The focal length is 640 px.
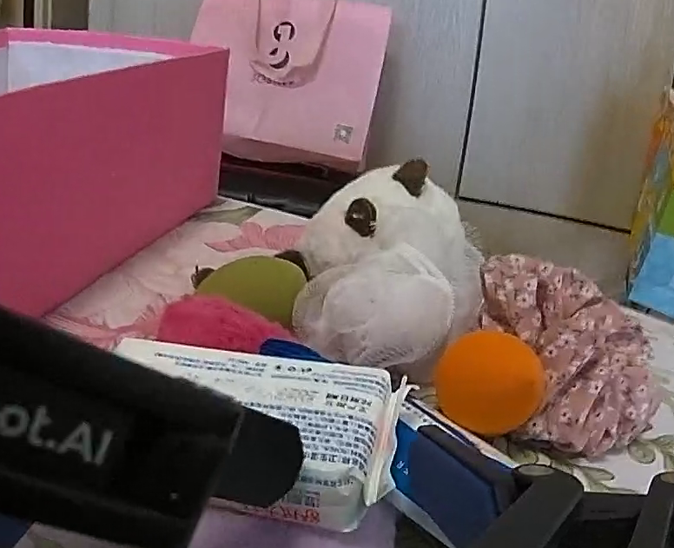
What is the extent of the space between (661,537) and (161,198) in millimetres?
339

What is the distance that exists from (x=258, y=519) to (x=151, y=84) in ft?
0.81

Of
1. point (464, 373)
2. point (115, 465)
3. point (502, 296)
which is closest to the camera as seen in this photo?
point (115, 465)

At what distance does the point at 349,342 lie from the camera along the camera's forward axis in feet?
0.81

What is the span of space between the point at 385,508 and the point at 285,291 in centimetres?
13.0

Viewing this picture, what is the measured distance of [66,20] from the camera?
1.19 m

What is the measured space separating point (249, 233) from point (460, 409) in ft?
0.72

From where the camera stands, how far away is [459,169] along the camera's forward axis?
108.8cm

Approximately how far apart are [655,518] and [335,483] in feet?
0.26

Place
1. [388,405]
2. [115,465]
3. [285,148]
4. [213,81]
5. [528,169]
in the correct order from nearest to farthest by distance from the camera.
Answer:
1. [115,465]
2. [388,405]
3. [213,81]
4. [285,148]
5. [528,169]

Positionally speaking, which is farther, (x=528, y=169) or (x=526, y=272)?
(x=528, y=169)

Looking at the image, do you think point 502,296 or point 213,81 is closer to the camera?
point 502,296

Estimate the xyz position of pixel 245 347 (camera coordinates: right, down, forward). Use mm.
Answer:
(-32, 26, 222)

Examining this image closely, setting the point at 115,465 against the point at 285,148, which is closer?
the point at 115,465

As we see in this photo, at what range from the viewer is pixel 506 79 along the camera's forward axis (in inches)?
40.00

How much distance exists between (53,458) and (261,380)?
0.10 metres

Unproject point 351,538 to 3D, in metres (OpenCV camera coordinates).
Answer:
(0.005, 0.067, 0.155)

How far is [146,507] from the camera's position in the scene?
0.07 m

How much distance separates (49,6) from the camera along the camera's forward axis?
1178mm

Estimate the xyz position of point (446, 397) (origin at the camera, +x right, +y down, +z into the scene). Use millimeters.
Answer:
(41, 45, 238)

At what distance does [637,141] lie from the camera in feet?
3.34

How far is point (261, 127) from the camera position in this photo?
947 millimetres

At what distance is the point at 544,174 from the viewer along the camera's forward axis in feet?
3.50
